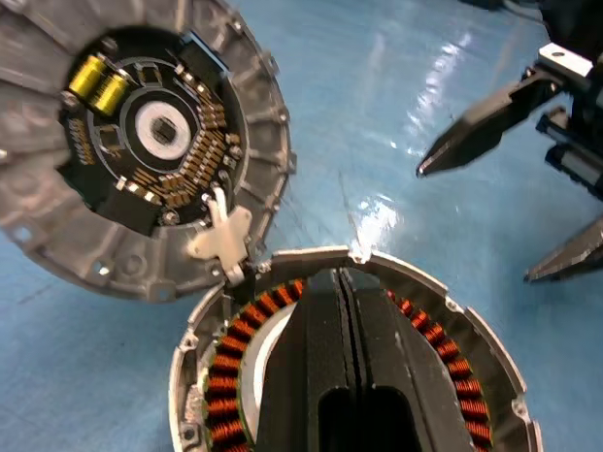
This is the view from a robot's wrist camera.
> How far does the camera sit from the point at x=381, y=329?
(1) 123 mm
(2) 212 mm
(3) 72 mm
3
> Roughly how much farther back than the point at x=392, y=270 is the point at x=491, y=264?
(1) 30 mm
(2) 132 mm
(3) 63 mm
(4) 277 mm
3
> How far from the point at x=220, y=358 is the point at x=129, y=155?
(1) 30 mm
(2) 121 mm
(3) 60 mm
3
